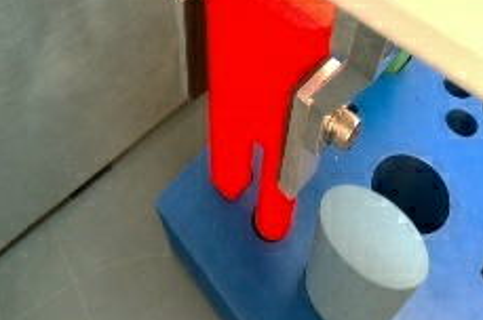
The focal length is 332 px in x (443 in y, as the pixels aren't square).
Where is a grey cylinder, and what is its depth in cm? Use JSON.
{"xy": [361, 261], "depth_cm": 12.3}
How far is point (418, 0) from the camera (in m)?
0.054
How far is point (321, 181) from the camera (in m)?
0.199
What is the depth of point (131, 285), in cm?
23.4
